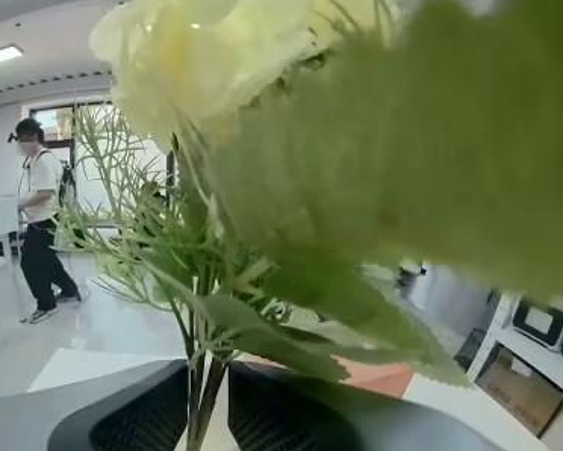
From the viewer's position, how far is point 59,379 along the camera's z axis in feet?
0.634

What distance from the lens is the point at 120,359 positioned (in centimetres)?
28.4

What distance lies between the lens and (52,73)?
191.6 cm

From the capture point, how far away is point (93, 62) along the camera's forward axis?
208.3cm

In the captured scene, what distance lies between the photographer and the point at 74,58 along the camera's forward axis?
183.9 cm

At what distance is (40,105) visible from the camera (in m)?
2.196

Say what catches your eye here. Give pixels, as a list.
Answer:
- green stems (211, 395)
